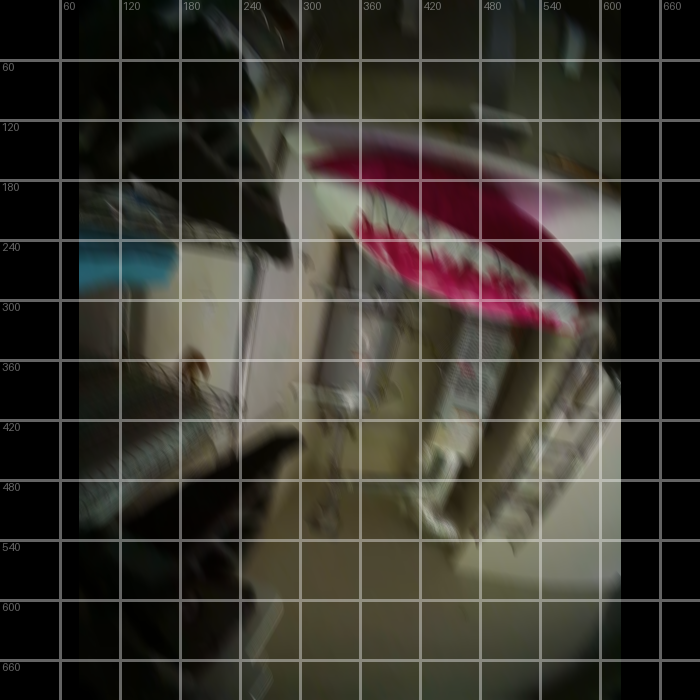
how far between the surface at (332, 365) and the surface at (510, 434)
They're about 1.55 metres apart.
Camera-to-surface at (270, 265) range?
I'd estimate 1.45 metres.
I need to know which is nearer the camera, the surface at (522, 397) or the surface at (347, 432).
The surface at (522, 397) is nearer the lens.
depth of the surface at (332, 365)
Its depth is about 2.32 metres.
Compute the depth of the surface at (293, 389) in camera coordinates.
It's roughly 2.17 metres from the lens.
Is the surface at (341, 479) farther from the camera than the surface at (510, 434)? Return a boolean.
true
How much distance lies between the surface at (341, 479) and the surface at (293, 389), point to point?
About 0.92 metres apart.
